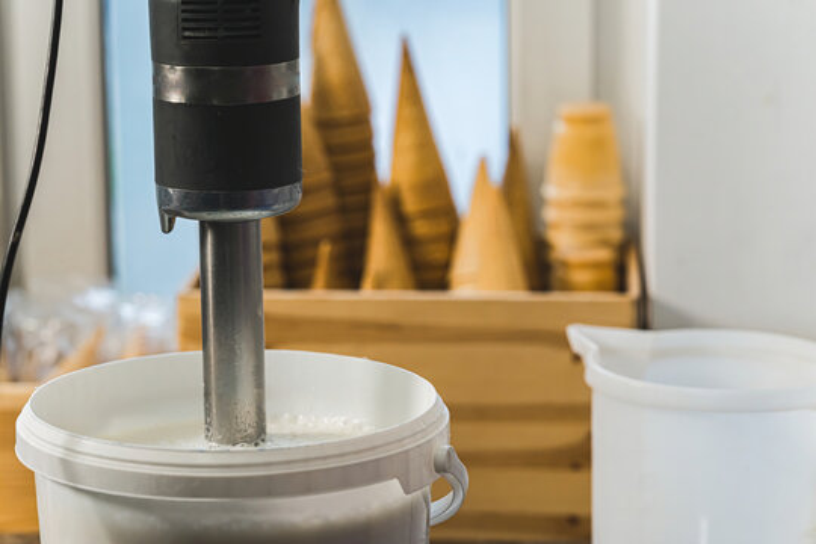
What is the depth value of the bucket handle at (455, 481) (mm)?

1078 mm

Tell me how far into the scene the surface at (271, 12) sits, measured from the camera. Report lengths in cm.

102.4 cm

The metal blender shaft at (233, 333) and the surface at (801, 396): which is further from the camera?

the surface at (801, 396)

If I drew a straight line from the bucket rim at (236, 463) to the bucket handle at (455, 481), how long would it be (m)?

0.152 m

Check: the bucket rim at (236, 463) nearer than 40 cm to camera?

nope

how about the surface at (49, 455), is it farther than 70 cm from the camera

yep

